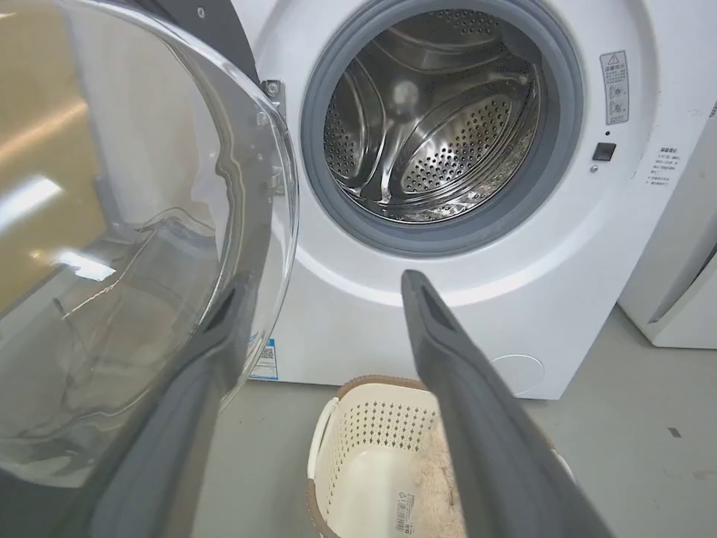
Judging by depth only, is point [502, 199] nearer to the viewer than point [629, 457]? Yes
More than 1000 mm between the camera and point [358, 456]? No
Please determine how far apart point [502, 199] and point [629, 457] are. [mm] 514 mm
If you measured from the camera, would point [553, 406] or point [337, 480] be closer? Point [337, 480]
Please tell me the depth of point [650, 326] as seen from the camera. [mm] 871 mm
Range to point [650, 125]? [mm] 431 mm
